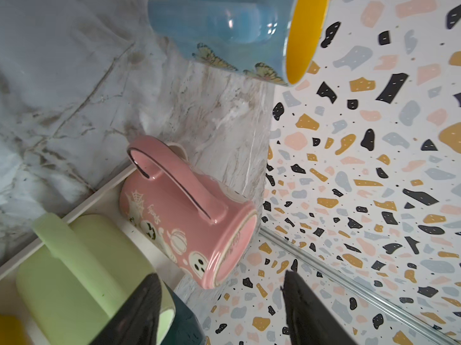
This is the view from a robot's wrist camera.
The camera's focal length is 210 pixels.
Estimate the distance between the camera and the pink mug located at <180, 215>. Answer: Approximately 182 millimeters.
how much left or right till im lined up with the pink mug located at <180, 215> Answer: Left 36 millimeters.
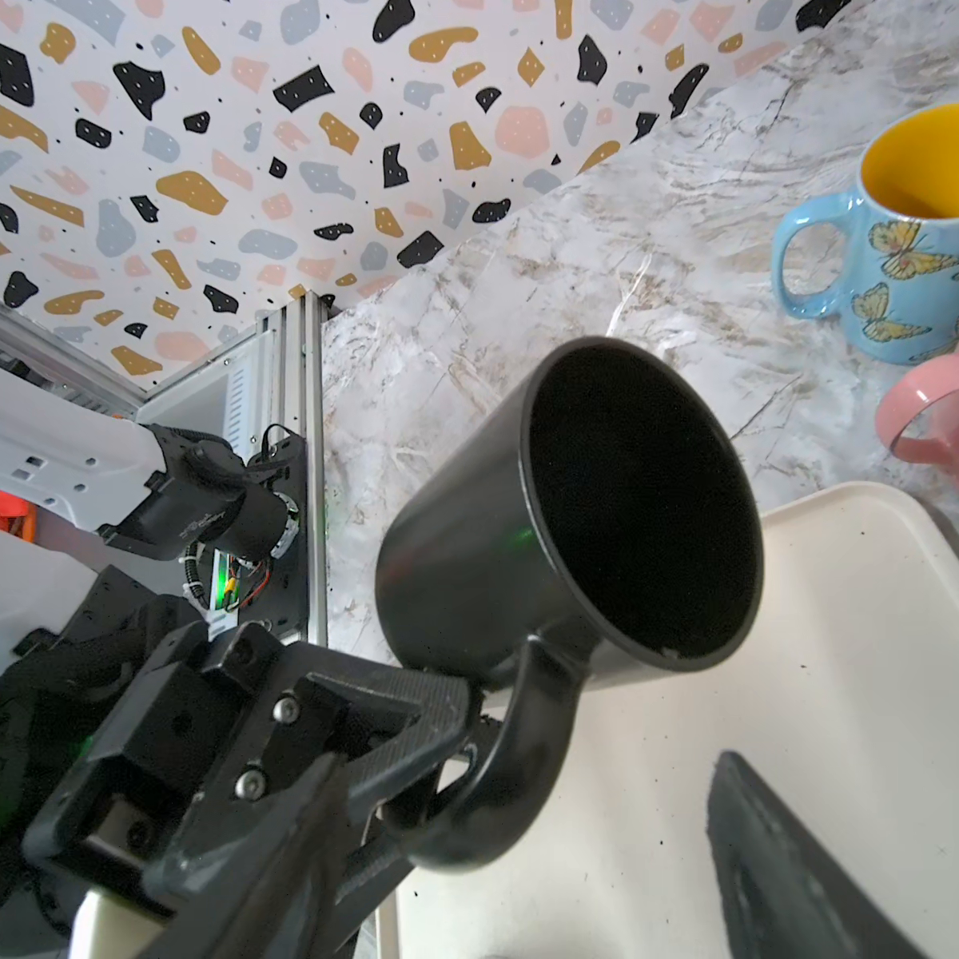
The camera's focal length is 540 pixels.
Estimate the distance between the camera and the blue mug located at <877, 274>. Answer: Approximately 309 millimeters.
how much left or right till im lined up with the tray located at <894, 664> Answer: Right 201 millimeters.
